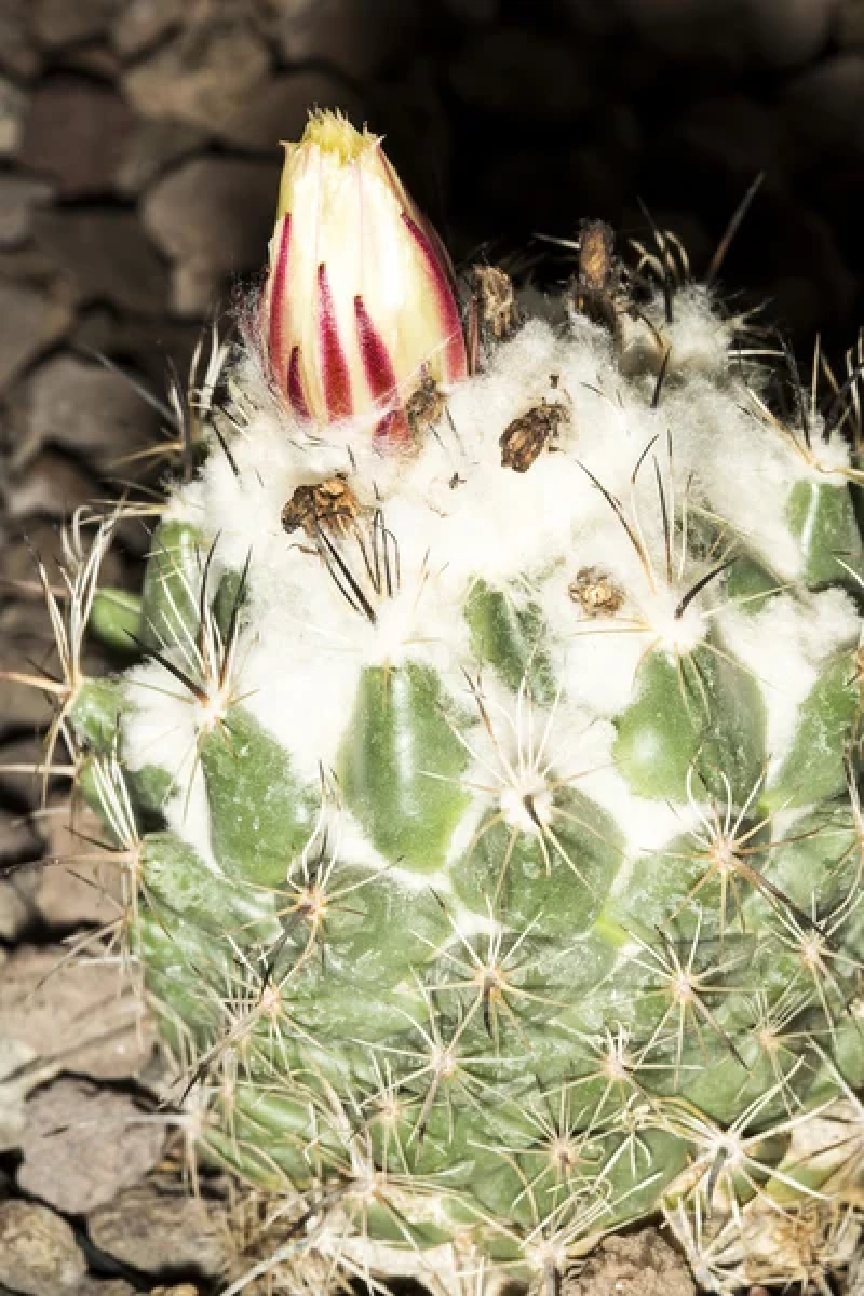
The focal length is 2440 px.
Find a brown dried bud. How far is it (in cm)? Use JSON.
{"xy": [597, 273], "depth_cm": 24.6}
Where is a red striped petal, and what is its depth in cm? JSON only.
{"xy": [279, 305], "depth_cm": 22.4}
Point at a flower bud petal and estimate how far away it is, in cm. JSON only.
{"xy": [357, 286], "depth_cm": 22.1}
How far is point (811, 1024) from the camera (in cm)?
25.0
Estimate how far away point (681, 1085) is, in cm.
24.5
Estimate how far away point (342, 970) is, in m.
0.24
